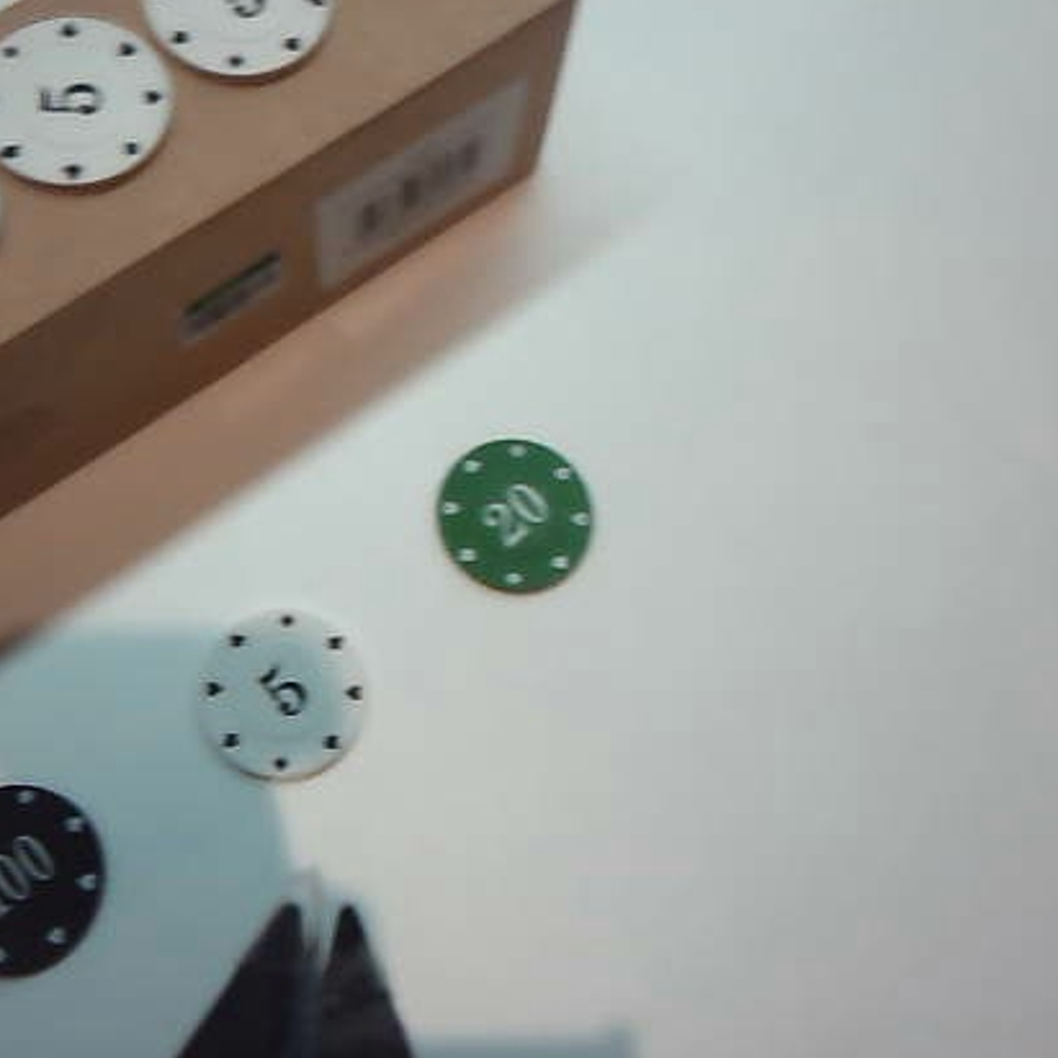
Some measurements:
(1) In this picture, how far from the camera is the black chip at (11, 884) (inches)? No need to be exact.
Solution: I'd estimate 10 inches.
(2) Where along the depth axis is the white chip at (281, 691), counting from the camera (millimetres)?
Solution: 269 millimetres or so.
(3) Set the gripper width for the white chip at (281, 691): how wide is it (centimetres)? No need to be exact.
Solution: I'd say 4 centimetres.
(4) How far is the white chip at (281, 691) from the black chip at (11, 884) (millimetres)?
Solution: Looks like 70 millimetres.
